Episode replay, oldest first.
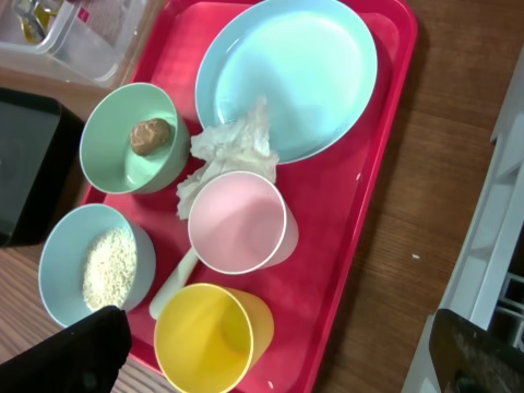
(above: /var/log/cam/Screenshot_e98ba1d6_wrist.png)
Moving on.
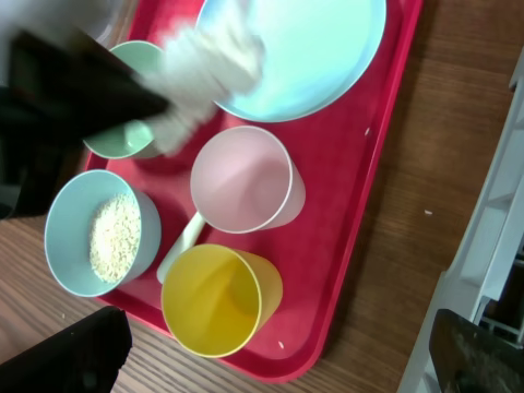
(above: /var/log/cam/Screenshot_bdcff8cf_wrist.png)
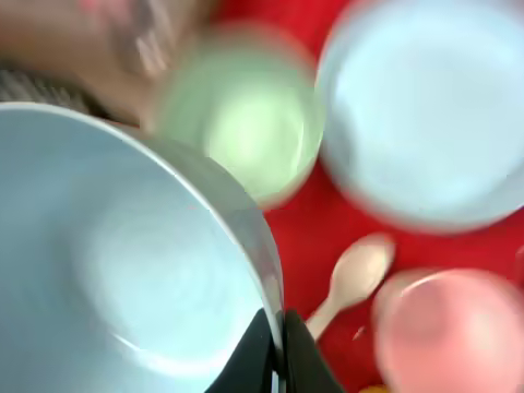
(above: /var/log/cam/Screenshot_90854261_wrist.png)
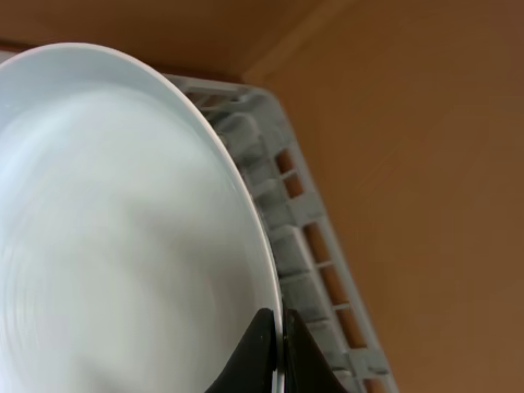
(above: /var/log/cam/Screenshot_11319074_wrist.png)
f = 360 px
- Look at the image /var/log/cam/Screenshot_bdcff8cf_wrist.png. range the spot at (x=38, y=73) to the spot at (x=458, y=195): 0.288 m.
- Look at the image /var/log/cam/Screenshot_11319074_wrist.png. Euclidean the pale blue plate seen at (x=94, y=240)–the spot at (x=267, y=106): 0.313 m.
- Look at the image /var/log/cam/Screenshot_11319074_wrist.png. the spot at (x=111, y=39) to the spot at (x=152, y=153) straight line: 0.336 m.
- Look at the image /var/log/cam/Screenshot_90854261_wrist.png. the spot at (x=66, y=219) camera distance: 0.141 m.
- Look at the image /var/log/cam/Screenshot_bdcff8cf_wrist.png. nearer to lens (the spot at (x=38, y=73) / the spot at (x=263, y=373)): The spot at (x=38, y=73).
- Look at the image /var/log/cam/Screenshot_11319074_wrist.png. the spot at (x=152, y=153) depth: 0.134 m.
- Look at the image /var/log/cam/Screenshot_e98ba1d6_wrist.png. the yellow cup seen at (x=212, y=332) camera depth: 0.314 m.
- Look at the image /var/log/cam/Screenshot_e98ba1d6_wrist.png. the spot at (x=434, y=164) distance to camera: 0.301 m.
